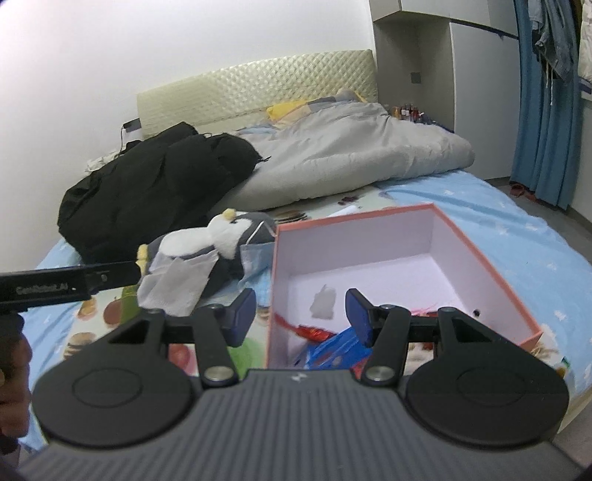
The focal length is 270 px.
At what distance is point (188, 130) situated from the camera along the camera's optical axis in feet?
2.974

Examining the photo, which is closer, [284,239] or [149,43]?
[284,239]

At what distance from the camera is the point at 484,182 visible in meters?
0.791

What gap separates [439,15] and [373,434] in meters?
1.974

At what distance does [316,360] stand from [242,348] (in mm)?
155

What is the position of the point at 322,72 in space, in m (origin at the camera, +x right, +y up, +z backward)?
(0.155, 1.101, -1.726)

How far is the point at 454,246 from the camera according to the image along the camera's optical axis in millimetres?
416

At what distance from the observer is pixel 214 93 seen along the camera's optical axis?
1738mm

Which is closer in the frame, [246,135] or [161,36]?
[246,135]

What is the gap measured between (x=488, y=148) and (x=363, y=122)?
4.164 feet

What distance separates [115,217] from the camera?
616 millimetres

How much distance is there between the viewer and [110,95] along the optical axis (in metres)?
1.627

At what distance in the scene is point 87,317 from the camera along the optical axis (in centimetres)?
47.7

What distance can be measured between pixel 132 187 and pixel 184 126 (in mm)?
367

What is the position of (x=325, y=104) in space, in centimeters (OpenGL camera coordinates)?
(13.6, 67.4, -139.7)

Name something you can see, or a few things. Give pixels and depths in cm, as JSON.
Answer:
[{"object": "small grey scrap", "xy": [324, 302], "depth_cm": 46.7}, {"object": "salmon-coloured open box", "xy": [492, 274], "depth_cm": 30.2}, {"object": "white tissue", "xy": [174, 285], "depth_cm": 46.5}, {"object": "blue face mask", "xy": [255, 259], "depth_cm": 53.0}]

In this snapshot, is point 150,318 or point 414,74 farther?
point 414,74

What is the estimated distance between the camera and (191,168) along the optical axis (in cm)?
64.2
